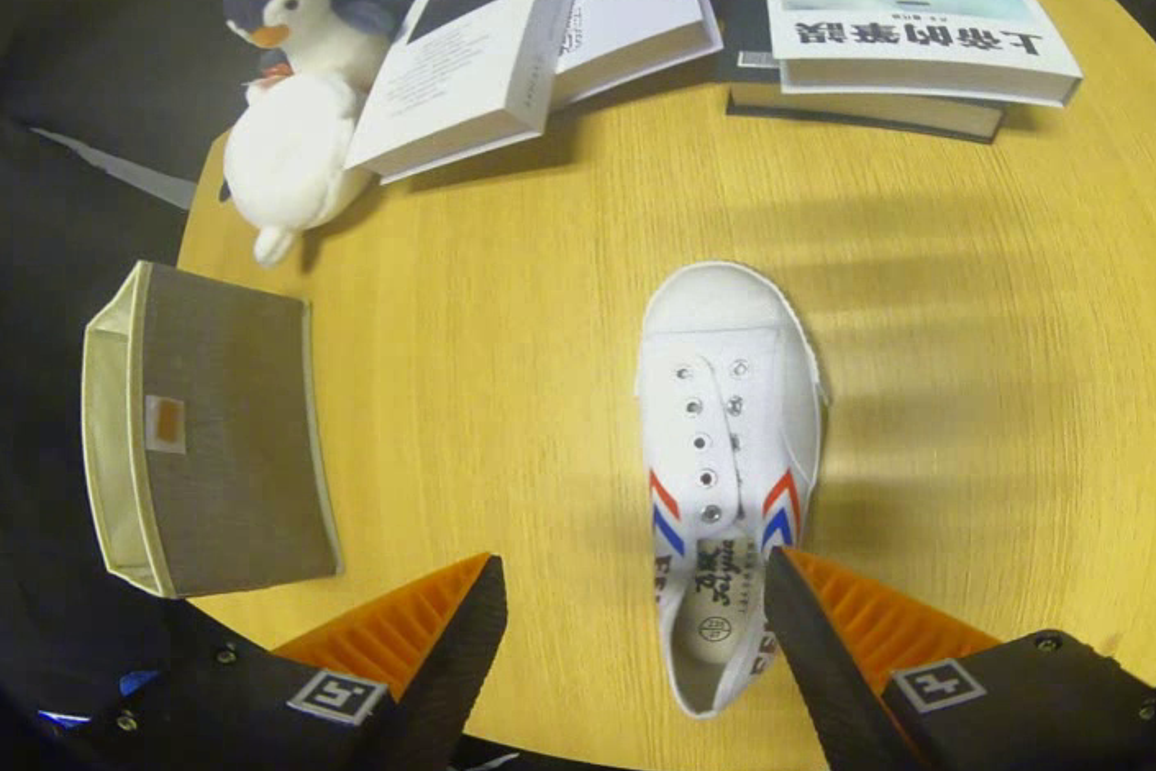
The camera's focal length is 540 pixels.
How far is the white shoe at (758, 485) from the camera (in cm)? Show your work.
Real span ≈ 8.0 cm
Opposite edges: (649, 495), (819, 480)
Apparent span = sqrt((819 - 649)^2 + (495 - 480)^2) = 171 px
Distance = focal length * real span / apparent span = 540 * 8.0 / 171 = 25.3 cm
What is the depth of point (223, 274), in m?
0.52
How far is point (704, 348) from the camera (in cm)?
24.9
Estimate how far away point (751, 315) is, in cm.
24.7
